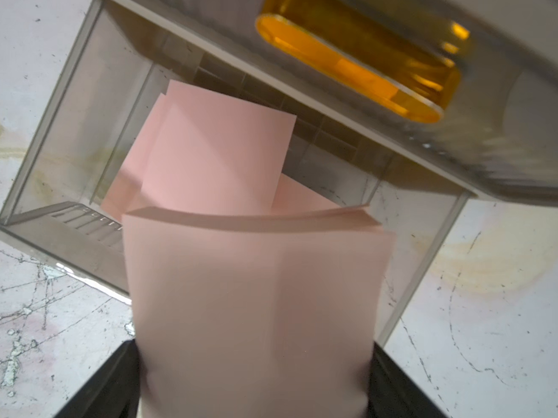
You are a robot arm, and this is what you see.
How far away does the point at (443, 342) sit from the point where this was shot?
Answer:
Estimated at 24.4 centimetres.
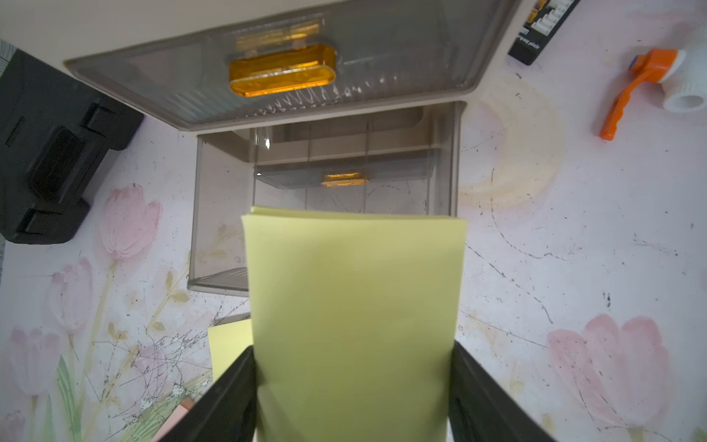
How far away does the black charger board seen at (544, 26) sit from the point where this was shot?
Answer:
Estimated at 27.6 centimetres.
